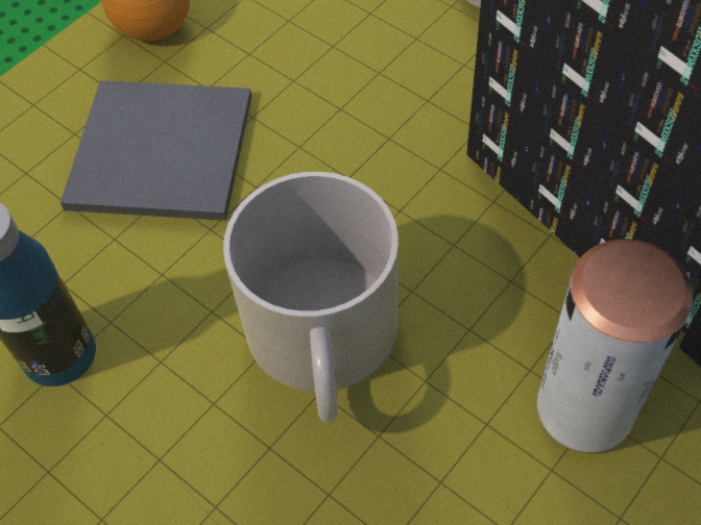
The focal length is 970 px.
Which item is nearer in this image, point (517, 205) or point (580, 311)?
point (580, 311)

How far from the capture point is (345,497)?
0.515 meters

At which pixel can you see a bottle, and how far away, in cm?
[20,294], 48.1 cm

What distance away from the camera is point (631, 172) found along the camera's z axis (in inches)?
19.64

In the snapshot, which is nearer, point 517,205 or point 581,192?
point 581,192

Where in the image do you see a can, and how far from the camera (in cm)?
[611,342], 41.8 cm

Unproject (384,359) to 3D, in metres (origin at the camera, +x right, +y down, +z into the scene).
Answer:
(0.019, 0.056, 0.557)

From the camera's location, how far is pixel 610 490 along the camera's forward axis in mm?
511

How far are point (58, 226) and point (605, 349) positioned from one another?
359 mm

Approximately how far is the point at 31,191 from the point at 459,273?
0.281 metres

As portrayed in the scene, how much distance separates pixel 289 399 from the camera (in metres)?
0.547

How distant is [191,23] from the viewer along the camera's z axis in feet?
2.341

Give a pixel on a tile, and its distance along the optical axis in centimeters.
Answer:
[159,150], 63.8 centimeters

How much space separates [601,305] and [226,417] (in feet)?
0.744

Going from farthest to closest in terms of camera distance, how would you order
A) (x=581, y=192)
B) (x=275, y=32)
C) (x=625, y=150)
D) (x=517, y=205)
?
1. (x=275, y=32)
2. (x=517, y=205)
3. (x=581, y=192)
4. (x=625, y=150)

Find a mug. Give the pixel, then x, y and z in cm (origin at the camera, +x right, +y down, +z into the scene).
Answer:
[315, 268], at (-2.1, 0.3, 58.9)

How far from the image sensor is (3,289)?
476mm

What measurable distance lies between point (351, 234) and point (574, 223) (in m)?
0.133

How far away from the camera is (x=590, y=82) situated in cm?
48.6

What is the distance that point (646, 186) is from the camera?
49.5cm

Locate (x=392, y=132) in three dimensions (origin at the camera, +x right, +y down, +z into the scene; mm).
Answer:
(28, -87, 650)
